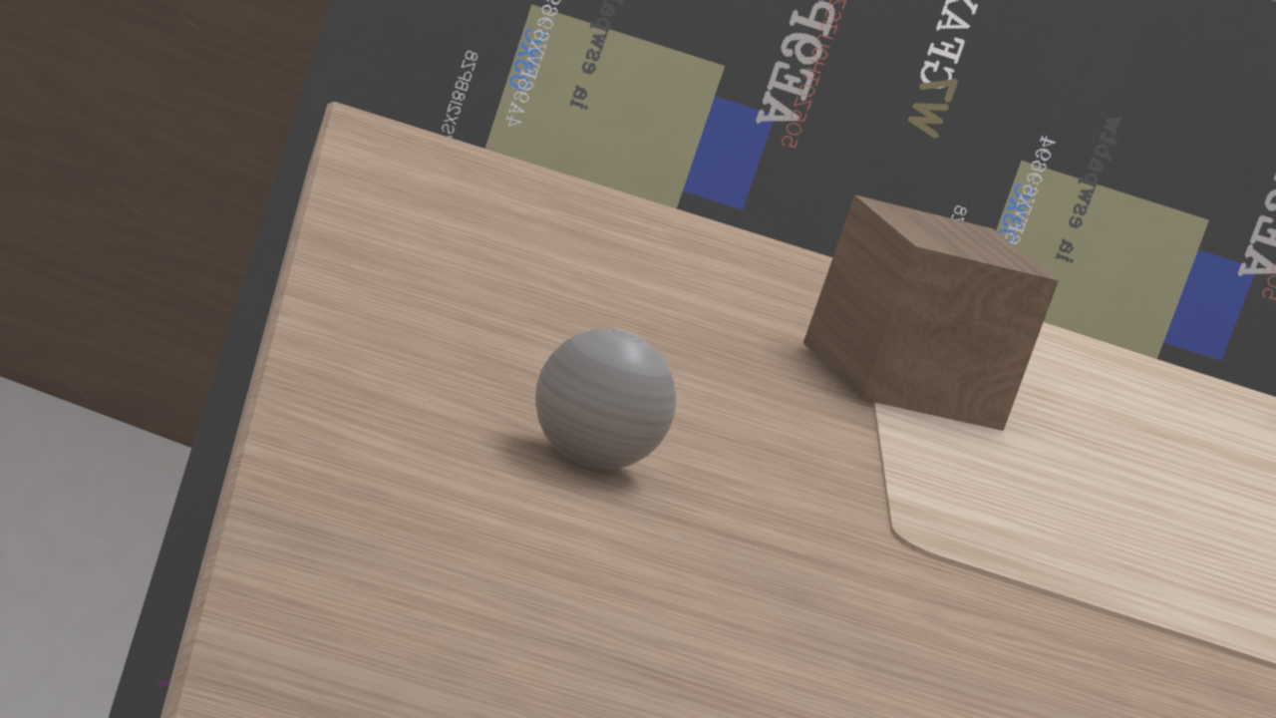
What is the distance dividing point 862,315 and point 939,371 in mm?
31

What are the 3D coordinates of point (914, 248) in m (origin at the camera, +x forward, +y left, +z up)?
(1.232, -0.089, 0.036)

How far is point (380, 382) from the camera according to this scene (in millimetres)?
1091

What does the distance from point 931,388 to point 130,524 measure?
8.191ft

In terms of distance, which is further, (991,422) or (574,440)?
(991,422)

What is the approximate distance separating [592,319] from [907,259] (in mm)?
104

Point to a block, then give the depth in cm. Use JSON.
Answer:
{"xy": [929, 313], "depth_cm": 124.2}

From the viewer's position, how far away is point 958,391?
125.5 centimetres

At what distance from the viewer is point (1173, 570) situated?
116.8 cm

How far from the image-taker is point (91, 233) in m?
3.927

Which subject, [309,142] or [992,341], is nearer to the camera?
[992,341]

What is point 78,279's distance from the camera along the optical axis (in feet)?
12.926

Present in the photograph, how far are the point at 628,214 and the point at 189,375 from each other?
2580 millimetres

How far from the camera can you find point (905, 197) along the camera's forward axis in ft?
5.932

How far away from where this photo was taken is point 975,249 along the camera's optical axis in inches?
49.49

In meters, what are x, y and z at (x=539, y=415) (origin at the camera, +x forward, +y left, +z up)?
(1.069, 0.028, -0.016)

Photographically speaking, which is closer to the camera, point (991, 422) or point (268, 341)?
point (268, 341)

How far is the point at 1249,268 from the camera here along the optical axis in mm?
1822
